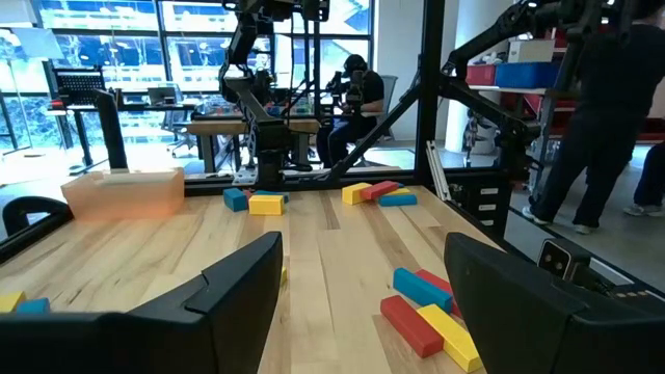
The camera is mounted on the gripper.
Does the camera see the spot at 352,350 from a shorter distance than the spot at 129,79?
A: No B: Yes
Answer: B
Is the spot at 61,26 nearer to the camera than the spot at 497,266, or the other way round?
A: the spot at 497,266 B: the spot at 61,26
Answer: A
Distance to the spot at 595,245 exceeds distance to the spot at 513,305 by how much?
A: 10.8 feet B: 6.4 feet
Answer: B
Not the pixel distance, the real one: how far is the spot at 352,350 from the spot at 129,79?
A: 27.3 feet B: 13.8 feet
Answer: B
